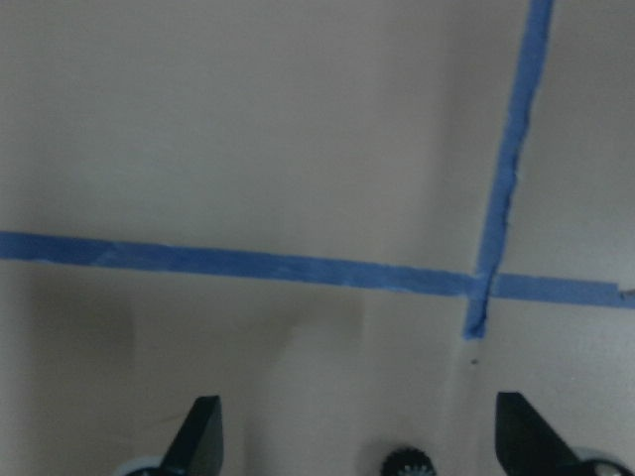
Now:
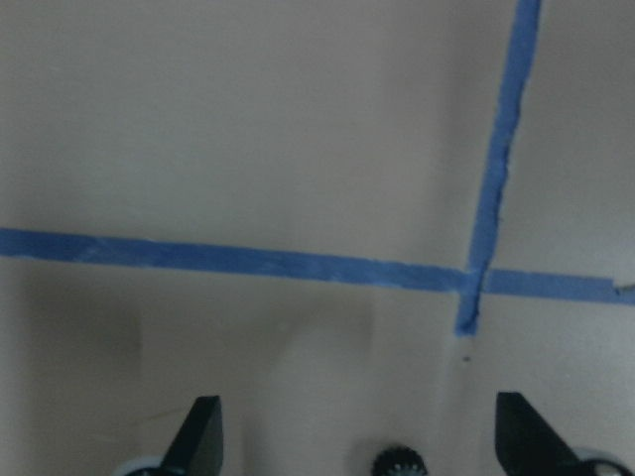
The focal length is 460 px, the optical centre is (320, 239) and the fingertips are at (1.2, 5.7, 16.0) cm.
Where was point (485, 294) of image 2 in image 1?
[493, 298]
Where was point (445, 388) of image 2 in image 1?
[454, 390]
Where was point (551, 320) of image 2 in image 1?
[557, 324]
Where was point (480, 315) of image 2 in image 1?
[488, 319]
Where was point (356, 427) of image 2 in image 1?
[365, 430]
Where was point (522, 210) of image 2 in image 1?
[530, 217]
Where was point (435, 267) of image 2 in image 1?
[443, 271]
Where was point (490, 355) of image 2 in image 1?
[497, 358]
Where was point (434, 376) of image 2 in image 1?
[442, 378]
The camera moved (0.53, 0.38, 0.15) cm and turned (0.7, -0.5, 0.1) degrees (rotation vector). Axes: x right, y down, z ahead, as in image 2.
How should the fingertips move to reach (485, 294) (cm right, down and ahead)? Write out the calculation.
Same point in image 1: (493, 298)
Lens distortion: small
Corrected for the turn = (493, 298) rotated by (-0.7, 0.5, -0.1) degrees = (498, 304)
Disparity in x = 498 - 485 = 13 px
Pixels from centre = 498 - 320 = 178 px
Depth = (focal length * move right - pixels from centre * move ahead) / disparity = (460 * 0.53 - 178 * 0.15) / 13 = (243.8 - 26.7) / 13 = 217.1 / 13 = 16.7 cm
Right of the camera = (x - centre x) * depth / focal length = (485 - 320) * 16.7 / 460 = 6.0 cm
Down from the camera = (y - centre y) * depth / focal length = (294 - 239) * 16.7 / 460 = 2.0 cm
Offset = (right, down, depth) - fingertips = (6.0, 2.0, 16.7) - (1.2, 5.7, 16.0) = (4.8, -3.7, 0.7) cm
Between the fingers? no
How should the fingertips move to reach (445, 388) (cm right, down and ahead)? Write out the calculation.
Same point in image 1: (454, 390)
Lens distortion: small
Corrected for the turn = (454, 390) rotated by (-0.7, 0.5, -0.1) degrees = (459, 396)
Disparity in x = 459 - 445 = 14 px
Pixels from centre = 459 - 320 = 139 px
Depth = (focal length * move right - pixels from centre * move ahead) / disparity = (460 * 0.53 - 139 * 0.15) / 14 = (243.8 - 20.85) / 14 = 222.95 / 14 = 15.9 cm
Right of the camera = (x - centre x) * depth / focal length = (445 - 320) * 15.9 / 460 = 4.3 cm
Down from the camera = (y - centre y) * depth / focal length = (388 - 239) * 15.9 / 460 = 5.2 cm
Offset = (right, down, depth) - fingertips = (4.3, 5.2, 15.9) - (1.2, 5.7, 16.0) = (3.1, -0.5, -0.1) cm
Between the fingers? maybe
